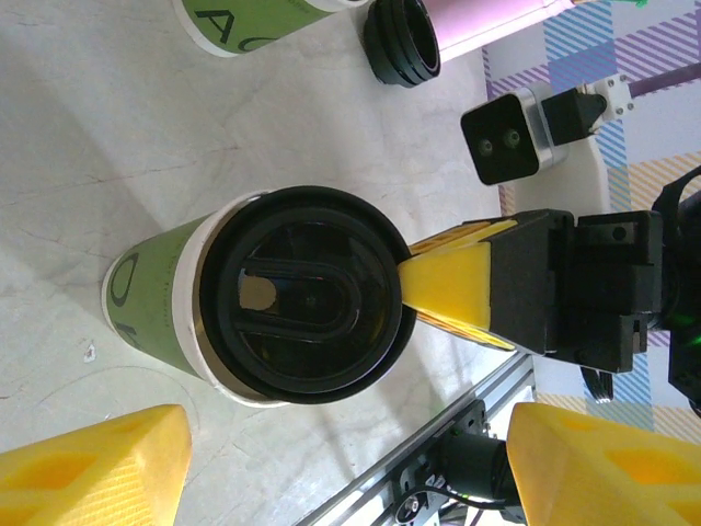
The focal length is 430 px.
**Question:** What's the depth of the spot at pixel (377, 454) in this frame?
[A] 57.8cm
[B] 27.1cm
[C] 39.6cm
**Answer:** [C] 39.6cm

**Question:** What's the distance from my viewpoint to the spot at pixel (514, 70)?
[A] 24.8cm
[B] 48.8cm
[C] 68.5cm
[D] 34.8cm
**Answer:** [C] 68.5cm

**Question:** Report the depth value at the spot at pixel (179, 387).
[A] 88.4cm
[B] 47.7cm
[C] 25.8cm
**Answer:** [C] 25.8cm

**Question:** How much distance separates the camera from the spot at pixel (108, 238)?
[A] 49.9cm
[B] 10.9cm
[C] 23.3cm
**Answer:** [C] 23.3cm

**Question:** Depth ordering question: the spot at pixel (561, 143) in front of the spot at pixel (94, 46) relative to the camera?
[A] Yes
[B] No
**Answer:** [A] Yes

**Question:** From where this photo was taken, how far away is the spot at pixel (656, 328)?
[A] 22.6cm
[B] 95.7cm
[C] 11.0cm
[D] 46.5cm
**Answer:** [A] 22.6cm

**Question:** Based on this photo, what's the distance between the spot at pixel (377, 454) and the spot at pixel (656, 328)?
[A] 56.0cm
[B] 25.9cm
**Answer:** [B] 25.9cm

